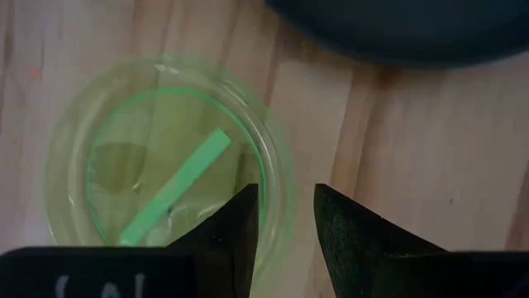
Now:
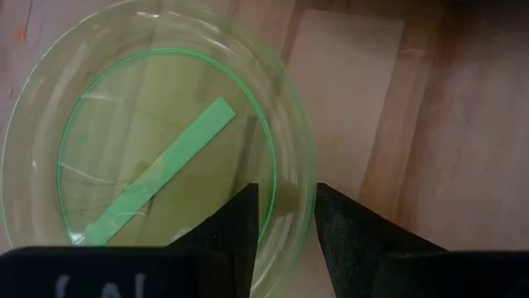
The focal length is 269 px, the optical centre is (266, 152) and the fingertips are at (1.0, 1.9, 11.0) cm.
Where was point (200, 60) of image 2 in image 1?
[200, 98]
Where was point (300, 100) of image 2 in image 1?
[280, 130]
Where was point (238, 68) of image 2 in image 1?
[231, 106]
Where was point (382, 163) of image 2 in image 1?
[341, 173]
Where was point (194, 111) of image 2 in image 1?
[198, 140]
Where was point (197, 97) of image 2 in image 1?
[199, 129]
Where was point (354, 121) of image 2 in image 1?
[320, 144]
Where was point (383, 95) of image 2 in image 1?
[340, 123]
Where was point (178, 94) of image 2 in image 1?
[184, 127]
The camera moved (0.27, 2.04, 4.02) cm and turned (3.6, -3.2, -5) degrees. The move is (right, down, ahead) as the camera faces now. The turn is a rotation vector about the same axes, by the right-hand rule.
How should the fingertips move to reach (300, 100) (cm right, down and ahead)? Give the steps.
Same point in image 1: (280, 130)
Lens distortion: small
With the camera's turn undone = (280, 130) rotated by (-3.6, 3.2, 5) degrees = (296, 149)
Shift in y = 149 − 100 = 49 px
Pixels from centre = 149 − 152 = -3 px
Depth = (focal length × move down − pixels from centre × move ahead) ÷ shift = (269 × 2.04 − (-3) × 4.02) ÷ 49 = (548.76 − (-12.06)) ÷ 49 = 560.82 ÷ 49 = 11.4 cm
Right of the camera = (x − centre x) × depth ÷ focal length = (300 − 266) × 11.4 ÷ 269 = 1.4 cm
Down from the camera = (y − centre y) × depth ÷ focal length = (100 − 152) × 11.4 ÷ 269 = -2.2 cm
Offset = (right, down, depth) − fingertips = (1.4, -2.2, 11.4) − (1.0, 1.9, 11.0) = (0.4, -4.1, 0.4) cm
Between the fingers? no
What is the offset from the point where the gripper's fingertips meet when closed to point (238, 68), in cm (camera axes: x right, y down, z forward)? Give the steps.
Same point in image 1: (231, 106)
Lens distortion: small
With the camera's turn undone = (231, 106) rotated by (-3.6, 3.2, 5) degrees = (250, 121)
Shift in y = 121 − 68 = 53 px
Pixels from centre = 121 − 152 = -31 px
Depth = (focal length × move down − pixels from centre × move ahead) ÷ shift = (269 × 2.04 − (-31) × 4.02) ÷ 53 = (548.76 − (-124.62)) ÷ 53 = 673.38 ÷ 53 = 12.7 cm
Right of the camera = (x − centre x) × depth ÷ focal length = (238 − 266) × 12.7 ÷ 269 = -1.3 cm
Down from the camera = (y − centre y) × depth ÷ focal length = (68 − 152) × 12.7 ÷ 269 = -4.0 cm
Offset = (right, down, depth) − fingertips = (-1.3, -4.0, 12.7) − (1.0, 1.9, 11.0) = (-2.3, -5.9, 1.7) cm
Between the fingers? no
